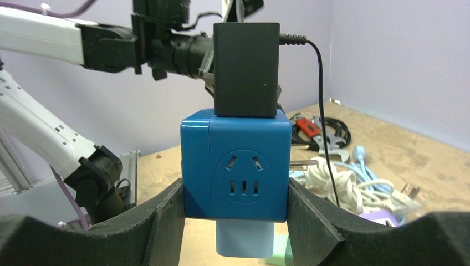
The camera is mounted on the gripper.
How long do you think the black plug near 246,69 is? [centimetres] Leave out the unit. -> 4.7
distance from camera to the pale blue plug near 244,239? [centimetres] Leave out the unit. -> 14.2
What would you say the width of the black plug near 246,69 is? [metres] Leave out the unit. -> 0.033
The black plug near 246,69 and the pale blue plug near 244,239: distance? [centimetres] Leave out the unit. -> 9.7
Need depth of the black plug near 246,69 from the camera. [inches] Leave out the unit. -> 4.8
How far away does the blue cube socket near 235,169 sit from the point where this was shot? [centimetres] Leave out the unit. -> 12.2
